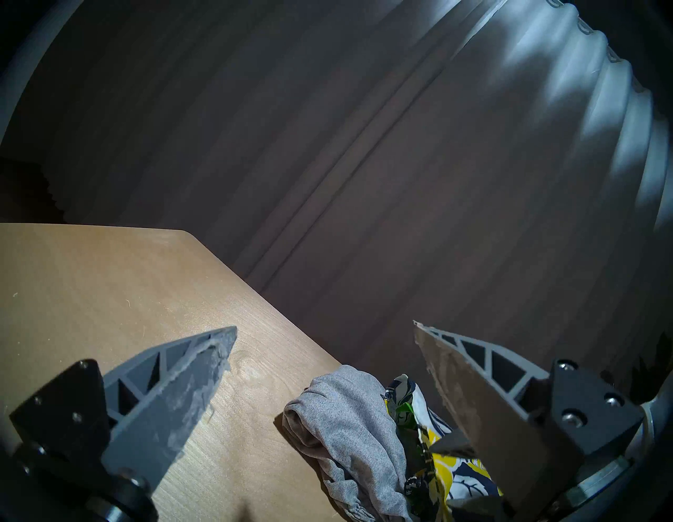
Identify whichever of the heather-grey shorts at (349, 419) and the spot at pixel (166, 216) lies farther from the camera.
the spot at pixel (166, 216)
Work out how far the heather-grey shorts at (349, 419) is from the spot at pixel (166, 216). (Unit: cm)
111.5 cm
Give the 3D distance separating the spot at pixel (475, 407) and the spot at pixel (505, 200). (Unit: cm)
108.4 cm
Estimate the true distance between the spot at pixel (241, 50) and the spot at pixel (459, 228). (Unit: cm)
116.3 cm
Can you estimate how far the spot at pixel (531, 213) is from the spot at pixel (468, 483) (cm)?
101.2 cm
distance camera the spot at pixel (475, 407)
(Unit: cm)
6.9 cm
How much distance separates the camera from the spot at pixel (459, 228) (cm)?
93.8 cm
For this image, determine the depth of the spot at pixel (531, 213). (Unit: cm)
90.4 cm
